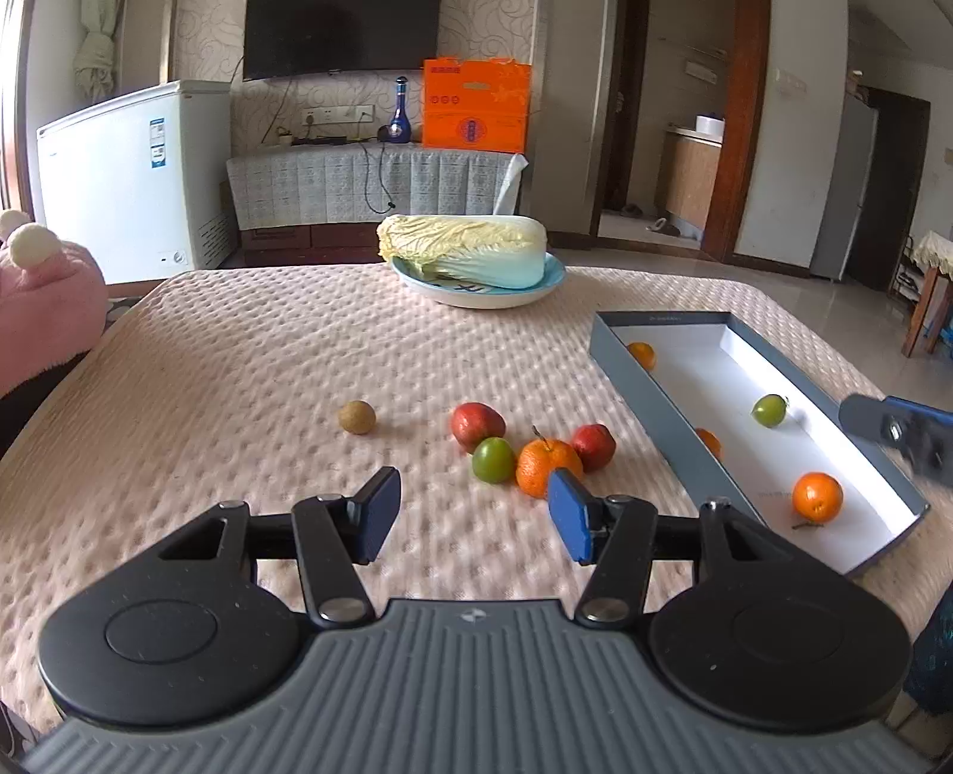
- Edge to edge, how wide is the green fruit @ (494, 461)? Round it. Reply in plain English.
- The green fruit @ (494, 461) measures 3 cm across.
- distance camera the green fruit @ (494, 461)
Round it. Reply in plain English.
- The green fruit @ (494, 461) is at a depth of 26 cm.
